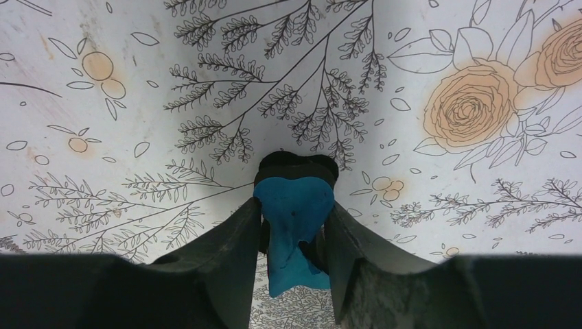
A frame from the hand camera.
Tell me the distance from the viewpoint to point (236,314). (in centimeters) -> It's 9 centimetres away.
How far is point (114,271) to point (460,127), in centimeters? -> About 14 centimetres.
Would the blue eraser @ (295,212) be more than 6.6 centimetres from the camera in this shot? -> Yes.
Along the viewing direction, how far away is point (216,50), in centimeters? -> It's about 12 centimetres away.
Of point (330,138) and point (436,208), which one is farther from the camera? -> Point (436,208) is further.
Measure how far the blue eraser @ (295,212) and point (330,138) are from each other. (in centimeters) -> I'd say 4 centimetres.
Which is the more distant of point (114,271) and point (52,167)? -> Point (52,167) is further away.
